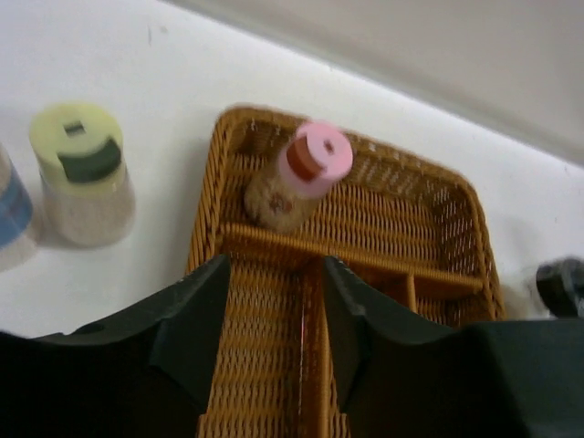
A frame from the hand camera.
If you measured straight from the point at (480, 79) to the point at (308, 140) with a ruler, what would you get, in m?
Around 0.394 meters, point to point.

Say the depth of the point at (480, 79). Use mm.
That's 502 millimeters.

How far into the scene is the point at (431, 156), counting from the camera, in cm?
48.1 centimeters, roughly.

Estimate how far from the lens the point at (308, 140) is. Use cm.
The camera is 24.7 centimeters from the point at (308, 140).

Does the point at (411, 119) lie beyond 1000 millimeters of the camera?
No.

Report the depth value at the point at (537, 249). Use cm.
Somewhere near 49.2 centimeters.

